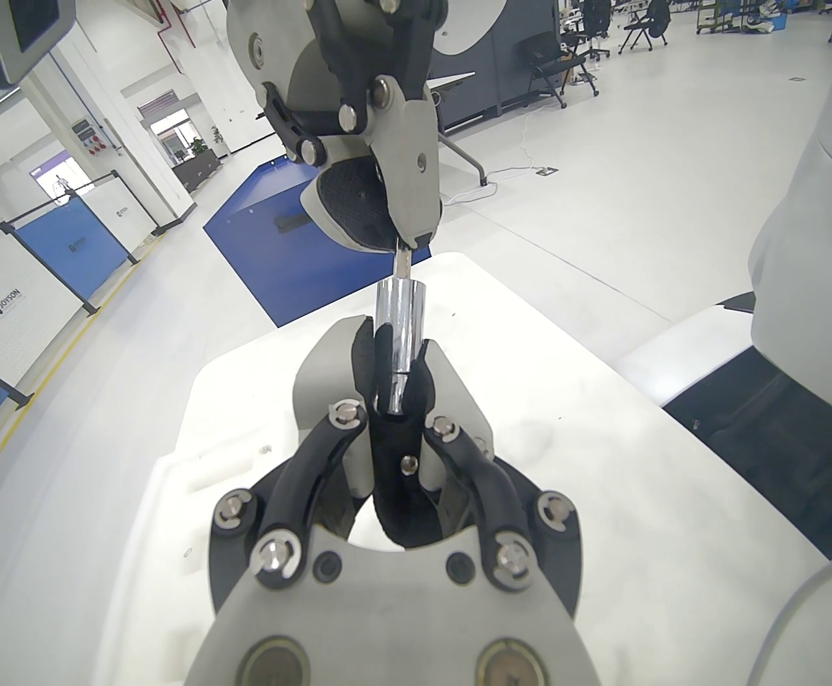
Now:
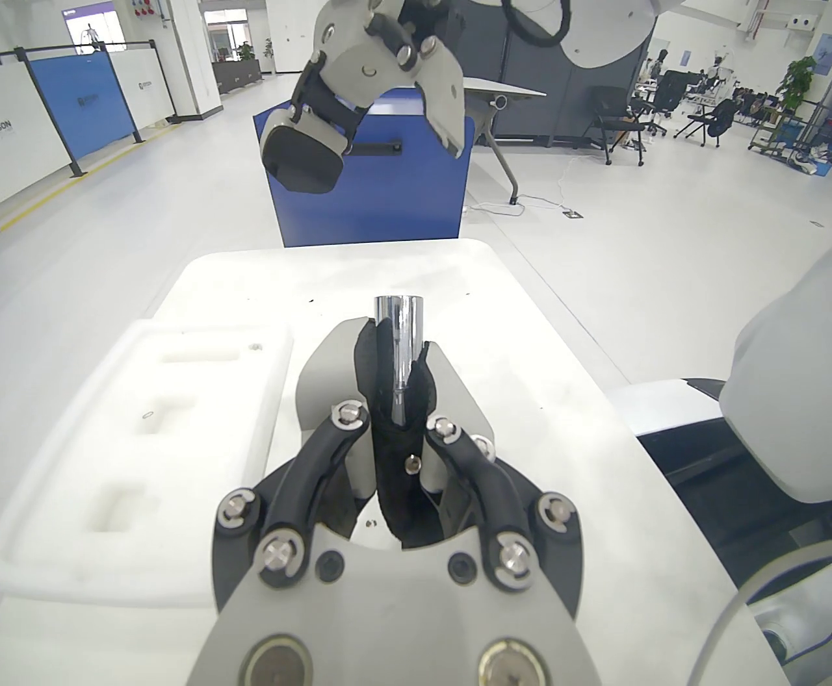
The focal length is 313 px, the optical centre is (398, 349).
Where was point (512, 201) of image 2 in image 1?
[483, 183]
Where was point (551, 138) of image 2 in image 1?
[499, 106]
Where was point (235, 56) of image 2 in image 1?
[191, 153]
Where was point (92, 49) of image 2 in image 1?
[67, 197]
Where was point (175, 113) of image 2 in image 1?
[157, 225]
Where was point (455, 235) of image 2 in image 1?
[427, 255]
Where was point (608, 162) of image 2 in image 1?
[563, 105]
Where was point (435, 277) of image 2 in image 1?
hidden
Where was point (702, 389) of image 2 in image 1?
[743, 308]
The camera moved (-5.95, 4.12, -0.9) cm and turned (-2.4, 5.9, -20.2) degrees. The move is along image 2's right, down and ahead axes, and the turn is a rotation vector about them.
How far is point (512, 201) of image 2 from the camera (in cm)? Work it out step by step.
Same point in image 1: (483, 183)
Lens distortion: small
Corrected for the turn = (483, 183) rotated by (2.4, -5.9, 20.2) degrees = (504, 206)
Disparity in x = 504 − 512 = -8 px, too small to triangulate
Depth ≈ 242.8 cm
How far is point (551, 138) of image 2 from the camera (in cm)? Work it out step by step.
Same point in image 1: (499, 106)
Lens distortion: too large to triangulate
Depth ≈ 369.7 cm
